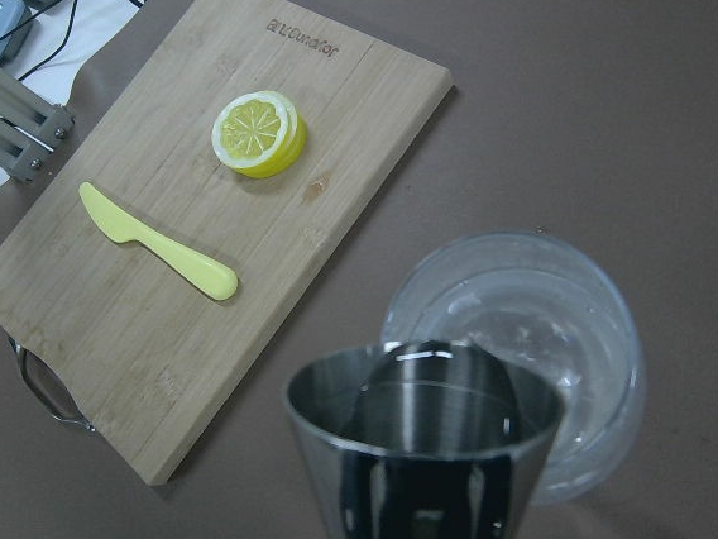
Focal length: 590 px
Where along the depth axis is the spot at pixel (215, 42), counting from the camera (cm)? 46.7 cm
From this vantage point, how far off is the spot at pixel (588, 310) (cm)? 15.8 cm
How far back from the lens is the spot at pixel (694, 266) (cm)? 32.2 cm
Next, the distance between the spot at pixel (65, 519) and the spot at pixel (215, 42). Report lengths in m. 0.364 m
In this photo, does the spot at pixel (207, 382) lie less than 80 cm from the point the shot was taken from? yes
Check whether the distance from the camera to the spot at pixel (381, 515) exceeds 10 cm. yes
